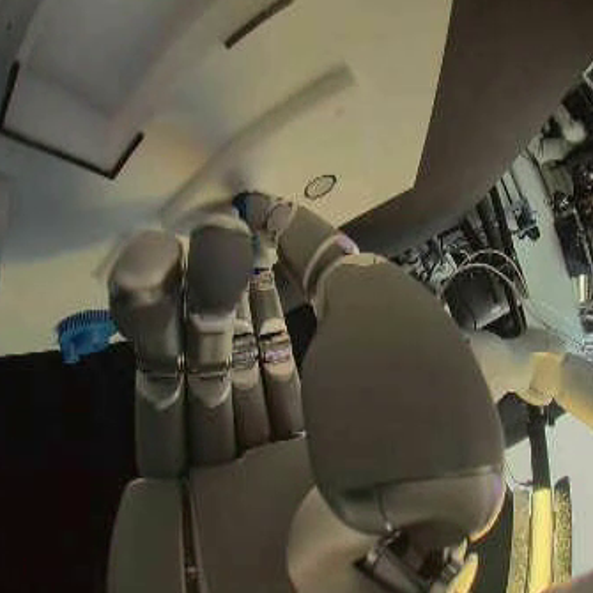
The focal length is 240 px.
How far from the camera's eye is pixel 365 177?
0.168 m

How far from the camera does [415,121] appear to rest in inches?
4.87

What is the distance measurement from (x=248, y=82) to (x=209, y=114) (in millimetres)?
17

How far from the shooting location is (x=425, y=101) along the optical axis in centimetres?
10.9

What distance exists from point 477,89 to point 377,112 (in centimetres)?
8.1

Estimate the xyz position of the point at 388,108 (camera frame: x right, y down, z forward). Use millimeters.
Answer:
(48, -81, 108)

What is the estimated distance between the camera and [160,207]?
0.110 m

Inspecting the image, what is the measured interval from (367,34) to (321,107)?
0.033m

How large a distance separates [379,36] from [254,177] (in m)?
0.079

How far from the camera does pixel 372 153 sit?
14.1 cm

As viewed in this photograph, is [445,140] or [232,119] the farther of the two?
[445,140]

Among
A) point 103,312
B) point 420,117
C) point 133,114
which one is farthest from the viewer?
point 103,312

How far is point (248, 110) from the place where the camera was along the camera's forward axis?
83 mm

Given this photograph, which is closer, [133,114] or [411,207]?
[133,114]

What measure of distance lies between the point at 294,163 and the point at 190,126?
60 millimetres

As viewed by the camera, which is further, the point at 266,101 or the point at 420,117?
the point at 420,117

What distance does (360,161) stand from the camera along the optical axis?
0.147m

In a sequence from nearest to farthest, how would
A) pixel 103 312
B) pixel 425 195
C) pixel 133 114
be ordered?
pixel 133 114 < pixel 103 312 < pixel 425 195

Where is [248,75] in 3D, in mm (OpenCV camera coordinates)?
(-17, -61, 69)

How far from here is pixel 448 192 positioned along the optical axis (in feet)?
0.928

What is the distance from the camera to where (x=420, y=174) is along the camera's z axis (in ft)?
0.661

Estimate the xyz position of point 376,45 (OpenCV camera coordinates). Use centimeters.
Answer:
(3.0, -7.9, 7.1)

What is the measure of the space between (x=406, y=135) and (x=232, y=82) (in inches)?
4.64
